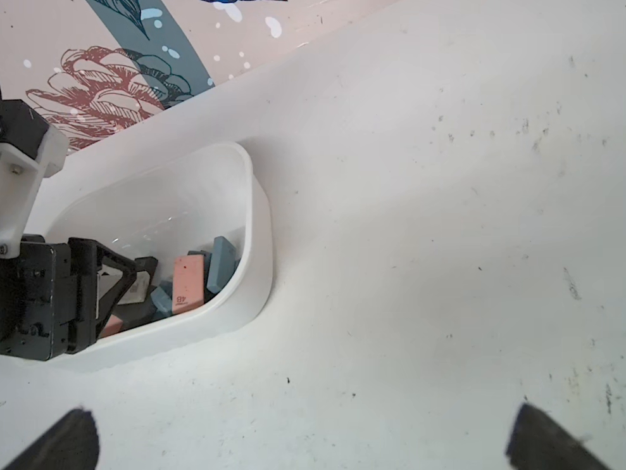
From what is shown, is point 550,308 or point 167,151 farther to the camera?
point 167,151

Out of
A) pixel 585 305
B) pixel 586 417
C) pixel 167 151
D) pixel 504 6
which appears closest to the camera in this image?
pixel 586 417

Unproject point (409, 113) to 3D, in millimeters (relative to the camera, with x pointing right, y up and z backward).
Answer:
(93, 111, -406)

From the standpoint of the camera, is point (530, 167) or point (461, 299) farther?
point (530, 167)

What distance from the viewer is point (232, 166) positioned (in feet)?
1.335

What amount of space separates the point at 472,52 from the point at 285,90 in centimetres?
21.0

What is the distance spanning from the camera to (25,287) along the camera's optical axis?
26.2 centimetres

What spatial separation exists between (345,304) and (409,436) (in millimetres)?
95

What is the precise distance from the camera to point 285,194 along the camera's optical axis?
421mm

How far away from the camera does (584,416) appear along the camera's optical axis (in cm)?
25.6

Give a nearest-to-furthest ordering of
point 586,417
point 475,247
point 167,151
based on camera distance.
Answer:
point 586,417, point 475,247, point 167,151

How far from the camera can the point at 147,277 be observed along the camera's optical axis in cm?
38.8

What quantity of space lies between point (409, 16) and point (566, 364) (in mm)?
371

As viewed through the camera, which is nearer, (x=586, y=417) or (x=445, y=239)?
(x=586, y=417)

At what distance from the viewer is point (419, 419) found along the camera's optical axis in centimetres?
28.7

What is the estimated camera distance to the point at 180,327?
0.325m

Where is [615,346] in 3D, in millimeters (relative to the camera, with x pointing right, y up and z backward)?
(178, -59, -265)

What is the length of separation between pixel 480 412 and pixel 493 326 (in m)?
0.051

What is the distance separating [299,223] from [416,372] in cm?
15.9

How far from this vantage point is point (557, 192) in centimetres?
31.7

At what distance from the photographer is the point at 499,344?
0.288m

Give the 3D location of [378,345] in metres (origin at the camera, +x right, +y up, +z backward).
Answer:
(0.047, -0.072, -0.318)

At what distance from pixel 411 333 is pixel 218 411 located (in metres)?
0.159
